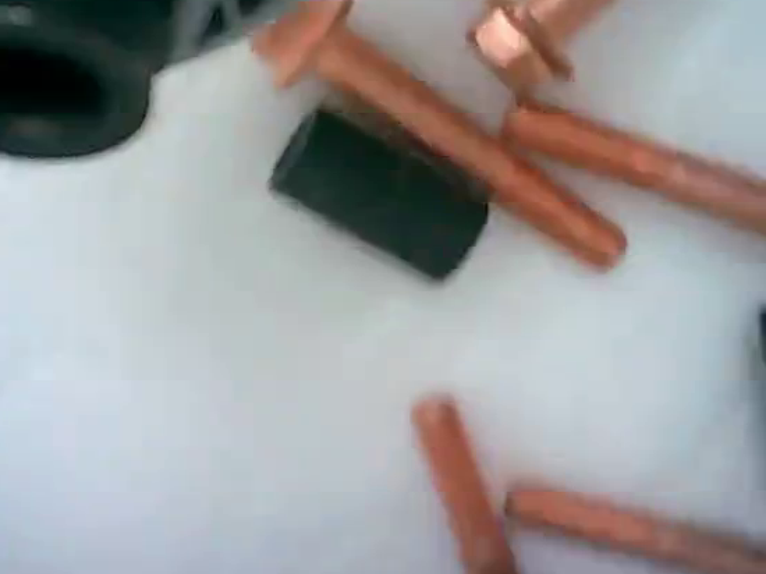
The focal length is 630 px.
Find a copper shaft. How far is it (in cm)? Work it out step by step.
Pixel: (637, 532)
Endpoints: (632, 553), (643, 513)
Size in pixels = √((643 - 632)² + (553 - 513)²) = 41 px
Actual size ≈ 1.5 cm
Depth = focal length × actual size / size in pixels = 630 × 1.5 / 41 = 23.0 cm
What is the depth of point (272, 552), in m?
0.21
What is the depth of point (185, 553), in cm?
21.1
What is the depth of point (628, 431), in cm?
24.3
